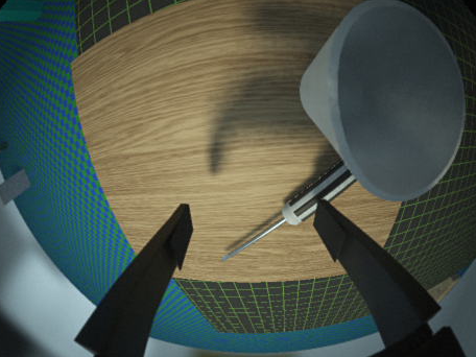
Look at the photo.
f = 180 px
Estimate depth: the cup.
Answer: around 3.0 inches
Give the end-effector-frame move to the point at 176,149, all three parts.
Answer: 2.4 inches left, 1.3 inches up, 2.0 inches forward
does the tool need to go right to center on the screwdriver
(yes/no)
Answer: yes
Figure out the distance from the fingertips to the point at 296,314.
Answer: around 11.2 inches
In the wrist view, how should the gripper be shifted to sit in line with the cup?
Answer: 3.3 inches right, 3.2 inches up
